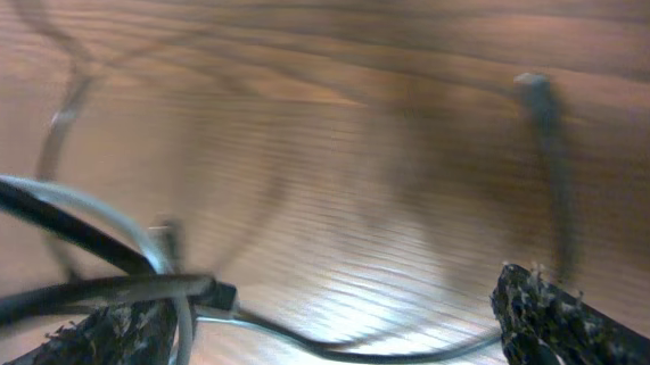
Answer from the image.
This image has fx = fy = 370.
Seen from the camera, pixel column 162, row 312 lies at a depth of 8.5 centimetres.
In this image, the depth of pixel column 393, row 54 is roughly 19.8 centimetres.
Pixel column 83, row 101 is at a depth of 31.2 centimetres.
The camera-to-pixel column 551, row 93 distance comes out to 16.2 centimetres.
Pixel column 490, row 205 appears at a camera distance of 16.5 centimetres.
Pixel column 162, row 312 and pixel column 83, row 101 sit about 29.9 centimetres from each other.
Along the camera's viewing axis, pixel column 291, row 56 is 22.7 centimetres out.
